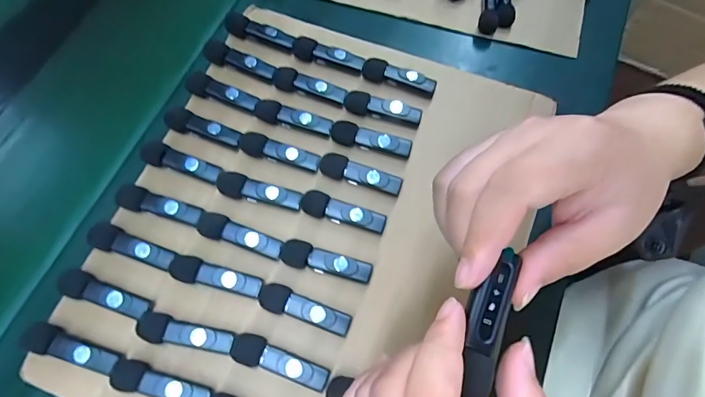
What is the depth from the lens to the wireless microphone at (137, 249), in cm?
30.0
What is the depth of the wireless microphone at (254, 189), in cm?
31.7
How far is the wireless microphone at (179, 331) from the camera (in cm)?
27.8
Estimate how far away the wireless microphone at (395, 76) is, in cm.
35.3
